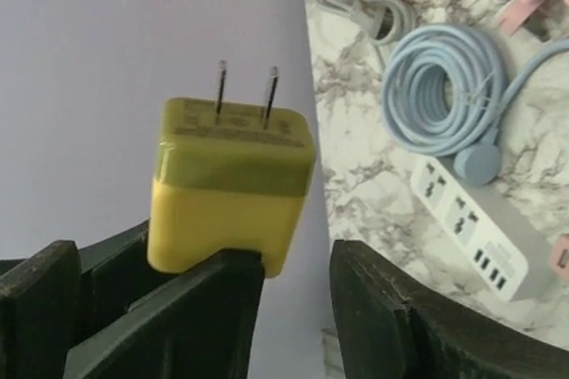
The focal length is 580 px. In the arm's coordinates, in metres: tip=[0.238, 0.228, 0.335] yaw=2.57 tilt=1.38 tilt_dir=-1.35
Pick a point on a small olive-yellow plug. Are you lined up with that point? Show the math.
Small olive-yellow plug: pixel (234, 164)
Spot straight below the gripper: (272, 247)
Gap right in the image ≈ 0.006 m, ignoring height (the point only appears left of the landing spot because of the viewpoint)
Gap up in the image ≈ 0.023 m
Image right, in the arm's axes = (cos(yaw), sin(yaw)) = (cos(2.57), sin(2.57)) = (-0.841, 0.541)
Image up, in the arm's axes = (-sin(yaw), cos(yaw)) = (-0.541, -0.841)
Move = gap right · image right + gap up · image up = 0.006 · (-0.841, 0.541) + 0.023 · (-0.541, -0.841) = (-0.017, -0.016) m
Goal = tip + move = (0.238, 0.228) + (-0.017, -0.016) = (0.221, 0.212) m
Distance to move = √((-0.017)² + (-0.016)²) = 0.023 m
Lined up (within 0.02 m)? 0.023 ≥ 0.02, so no
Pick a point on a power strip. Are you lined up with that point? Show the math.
Power strip: pixel (498, 240)
Spot straight below the gripper: (272, 247)
Gap right in the image ≈ -0.229 m, ignoring height (the point only appears right of the landing spot because of the viewpoint)
Gap up in the image ≈ -0.067 m
Image right, in the arm's axes = (cos(yaw), sin(yaw)) = (cos(2.57), sin(2.57)) = (-0.841, 0.541)
Image up, in the arm's axes = (-sin(yaw), cos(yaw)) = (-0.541, -0.841)
Move = gap right · image right + gap up · image up = -0.229 · (-0.841, 0.541) + (-0.067) · (-0.541, -0.841) = (0.229, -0.068) m
Goal = tip + move = (0.238, 0.228) + (0.229, -0.068) = (0.467, 0.160) m
Distance to move = √(0.229² + (-0.068)²) = 0.239 m
Lined up (within 0.02 m)? 0.239 ≥ 0.02, so no
